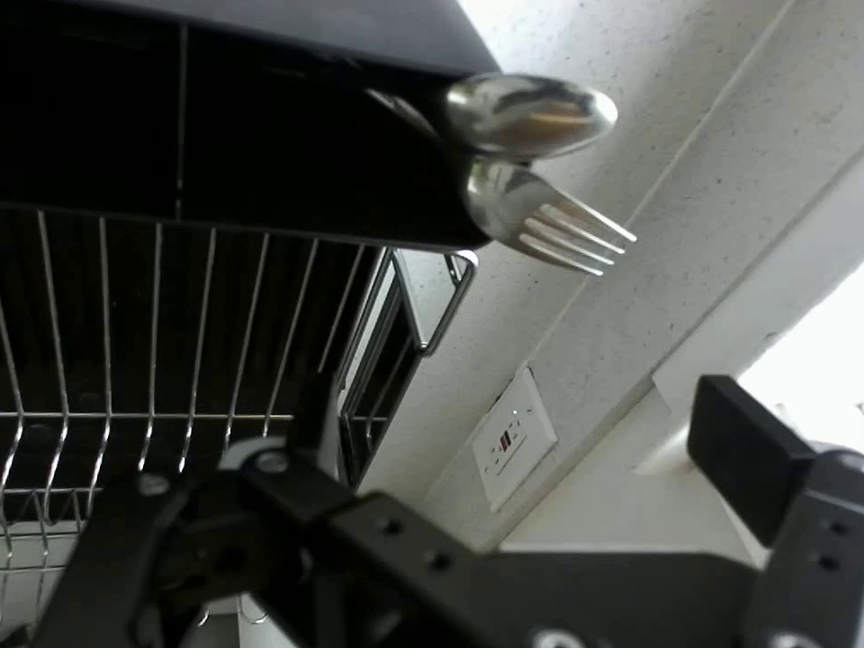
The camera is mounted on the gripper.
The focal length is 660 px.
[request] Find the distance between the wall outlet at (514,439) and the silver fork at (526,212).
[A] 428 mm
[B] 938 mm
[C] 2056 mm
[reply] [A] 428 mm
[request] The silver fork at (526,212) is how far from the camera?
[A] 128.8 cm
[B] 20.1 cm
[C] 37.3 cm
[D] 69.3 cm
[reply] [B] 20.1 cm
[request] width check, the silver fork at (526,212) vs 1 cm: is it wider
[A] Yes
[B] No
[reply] [A] Yes
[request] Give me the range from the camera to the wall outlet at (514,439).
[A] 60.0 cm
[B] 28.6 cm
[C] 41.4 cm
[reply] [A] 60.0 cm
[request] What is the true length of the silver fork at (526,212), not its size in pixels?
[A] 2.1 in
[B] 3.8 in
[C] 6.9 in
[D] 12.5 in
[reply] [A] 2.1 in
